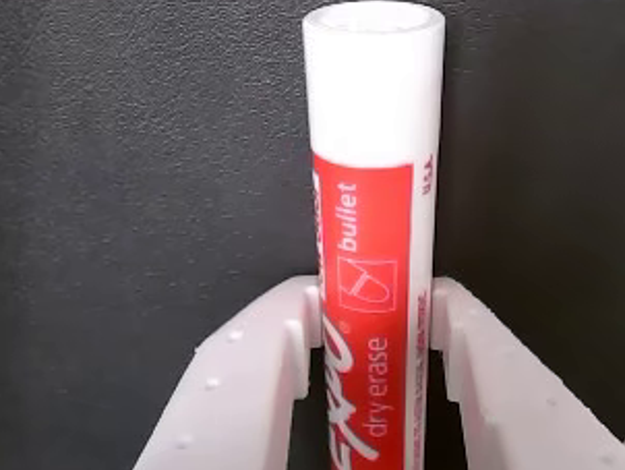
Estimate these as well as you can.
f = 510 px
Would you say the red marker near (377, 357) lies more than 6.4 cm from where the camera is?
Yes.
Would you say pixel (137, 270) lies more than 6 cm from where the camera is?
Yes.
Would you say pixel (563, 164) lies more than 20 cm from where the camera is?
No.
Would you say pixel (563, 135) lies more than 20 cm from where the camera is?
No.
